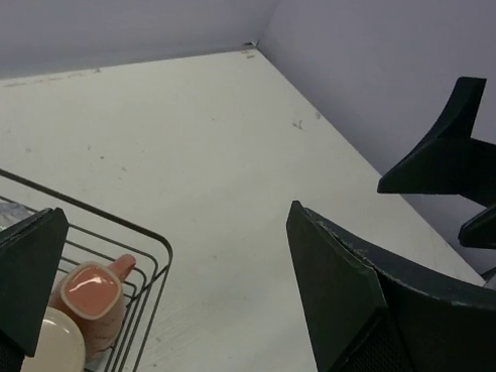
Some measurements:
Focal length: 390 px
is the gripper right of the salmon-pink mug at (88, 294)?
yep

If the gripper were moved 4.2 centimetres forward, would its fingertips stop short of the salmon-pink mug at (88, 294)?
yep

